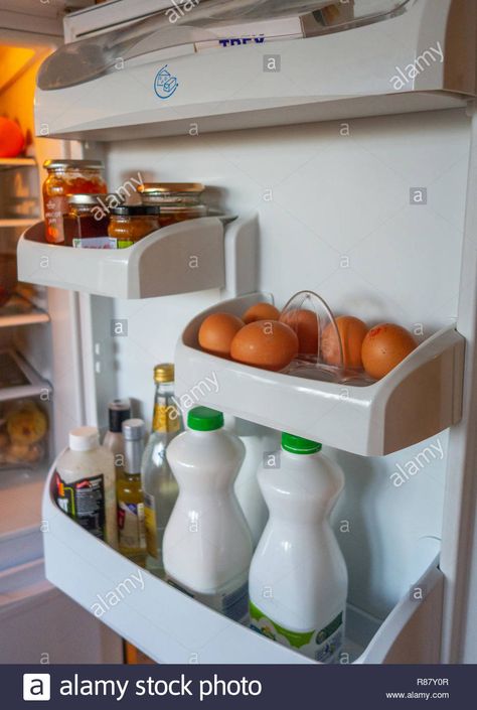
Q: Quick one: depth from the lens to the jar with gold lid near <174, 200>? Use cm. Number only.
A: 109.8
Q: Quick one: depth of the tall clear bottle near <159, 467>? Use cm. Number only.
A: 119.4
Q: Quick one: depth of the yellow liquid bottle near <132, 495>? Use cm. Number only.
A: 121.8
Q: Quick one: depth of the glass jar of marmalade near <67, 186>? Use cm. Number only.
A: 115.9
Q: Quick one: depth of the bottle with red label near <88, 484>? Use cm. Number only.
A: 117.6
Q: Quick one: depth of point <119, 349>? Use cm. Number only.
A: 132.0
